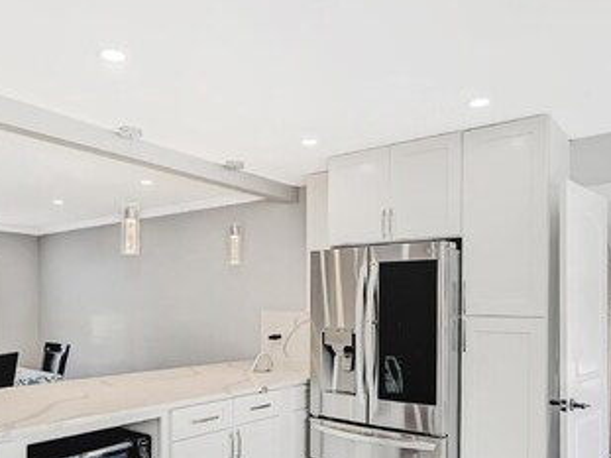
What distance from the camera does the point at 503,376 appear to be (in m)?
3.04

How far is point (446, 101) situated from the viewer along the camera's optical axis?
2917mm

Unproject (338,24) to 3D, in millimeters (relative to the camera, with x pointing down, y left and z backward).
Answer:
(-736, -113, -2156)

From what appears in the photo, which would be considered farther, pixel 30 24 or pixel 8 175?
pixel 8 175

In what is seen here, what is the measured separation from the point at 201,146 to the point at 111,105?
2.69 ft

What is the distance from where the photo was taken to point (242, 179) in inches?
164

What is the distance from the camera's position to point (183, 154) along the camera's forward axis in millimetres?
3735

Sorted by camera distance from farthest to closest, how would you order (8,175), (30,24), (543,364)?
1. (8,175)
2. (543,364)
3. (30,24)

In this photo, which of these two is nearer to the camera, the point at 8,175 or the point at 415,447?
the point at 415,447

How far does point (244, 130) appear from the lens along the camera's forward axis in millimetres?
3325

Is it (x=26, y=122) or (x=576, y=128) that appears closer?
(x=26, y=122)

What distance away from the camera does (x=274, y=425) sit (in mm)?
3323

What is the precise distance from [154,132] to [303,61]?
1.25m

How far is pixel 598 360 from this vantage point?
3205mm

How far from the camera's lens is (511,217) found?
313 cm

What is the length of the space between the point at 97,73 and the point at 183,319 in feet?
11.3

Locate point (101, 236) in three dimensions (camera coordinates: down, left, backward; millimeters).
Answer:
(116, 2546, -6692)

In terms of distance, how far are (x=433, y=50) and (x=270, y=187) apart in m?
2.27

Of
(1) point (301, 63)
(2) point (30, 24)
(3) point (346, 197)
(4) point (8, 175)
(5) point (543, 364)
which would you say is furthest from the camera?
(4) point (8, 175)

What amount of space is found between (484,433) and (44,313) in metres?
6.27

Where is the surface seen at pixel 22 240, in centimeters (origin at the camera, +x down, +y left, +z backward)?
(18, 389, -732)

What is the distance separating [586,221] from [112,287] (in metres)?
5.09

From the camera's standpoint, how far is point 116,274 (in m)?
6.38
